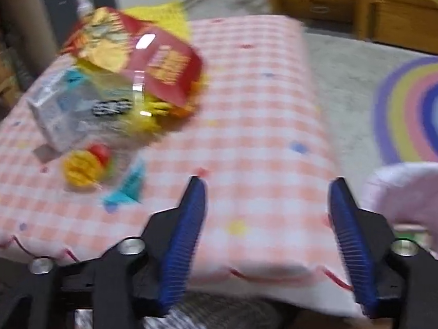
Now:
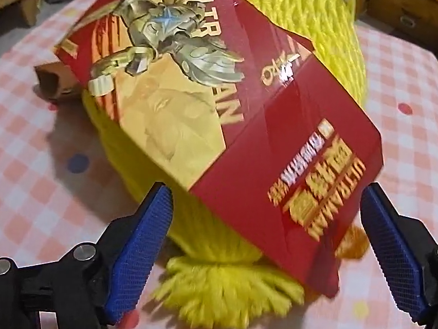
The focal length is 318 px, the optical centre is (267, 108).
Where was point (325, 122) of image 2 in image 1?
[163, 45]
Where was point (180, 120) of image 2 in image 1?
[112, 56]
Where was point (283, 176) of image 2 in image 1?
[149, 64]
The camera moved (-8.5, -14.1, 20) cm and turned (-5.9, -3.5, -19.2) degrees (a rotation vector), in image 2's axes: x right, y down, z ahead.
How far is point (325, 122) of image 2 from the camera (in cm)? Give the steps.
Same point in image 1: (163, 45)
Lens distortion: too large to triangulate
Depth by eye: about 13.3 cm
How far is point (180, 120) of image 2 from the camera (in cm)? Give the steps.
Same point in image 1: (112, 56)
Lens distortion: too large to triangulate
Depth by eye: about 10.9 cm
